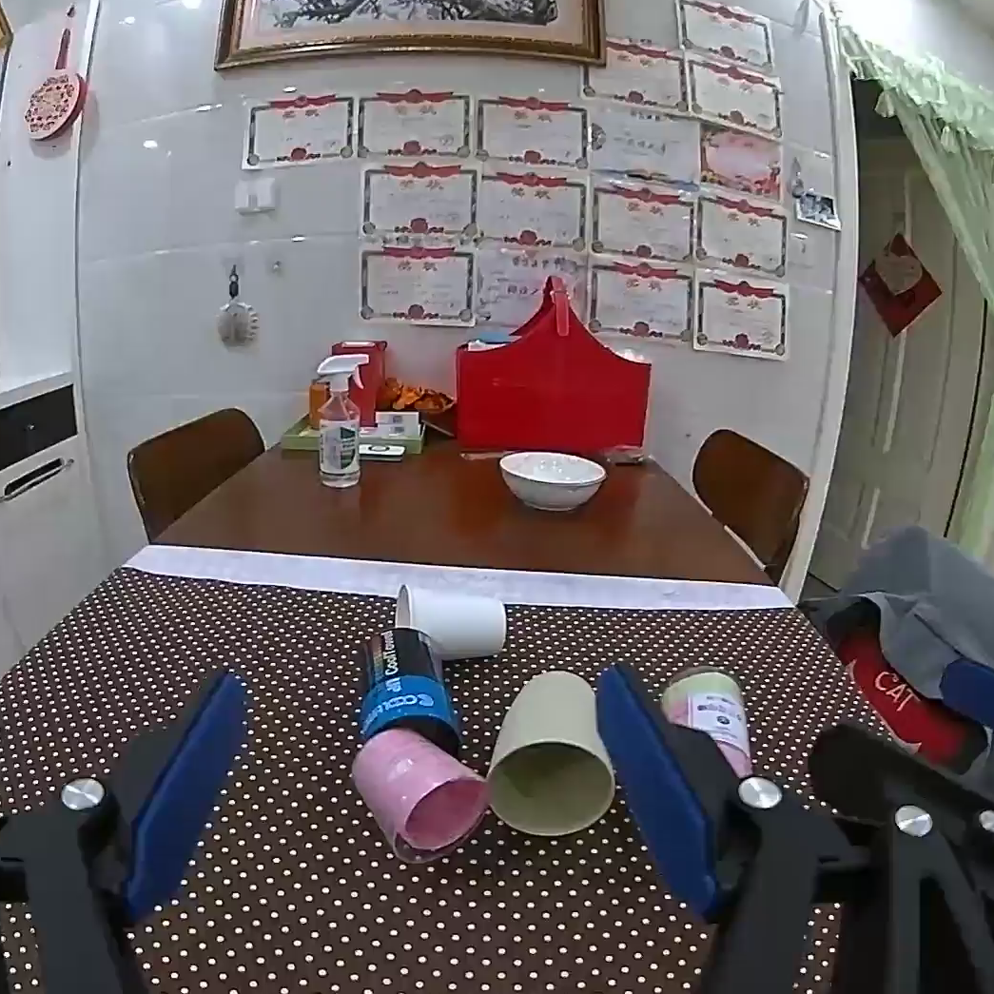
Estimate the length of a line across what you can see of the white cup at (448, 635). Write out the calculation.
Actual size ≈ 5.8 cm
Edges: (445, 659), (455, 593)
Size in pixels = √((455 − 445)² + (659 − 593)²) = 67 px
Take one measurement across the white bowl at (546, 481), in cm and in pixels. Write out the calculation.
Actual size ≈ 14.9 cm
Edges: (503, 476), (598, 487)
Size in pixels = √((598 − 503)² + (487 − 476)²) = 96 px
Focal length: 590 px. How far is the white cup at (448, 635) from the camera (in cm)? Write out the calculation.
Depth = focal length × actual size ÷ size in pixels = 590 × 5.8 ÷ 67 = 51.1 cm
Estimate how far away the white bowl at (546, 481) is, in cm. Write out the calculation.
Depth = focal length × actual size ÷ size in pixels = 590 × 14.9 ÷ 96 = 91.6 cm
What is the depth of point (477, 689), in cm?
48.7
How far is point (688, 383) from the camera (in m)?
1.346
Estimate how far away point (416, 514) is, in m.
0.862
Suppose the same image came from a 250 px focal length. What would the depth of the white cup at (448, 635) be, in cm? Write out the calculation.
Depth = focal length × actual size ÷ size in pixels = 250 × 5.8 ÷ 67 = 21.6 cm
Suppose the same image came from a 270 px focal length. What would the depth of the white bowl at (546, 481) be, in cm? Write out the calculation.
Depth = focal length × actual size ÷ size in pixels = 270 × 14.9 ÷ 96 = 41.9 cm
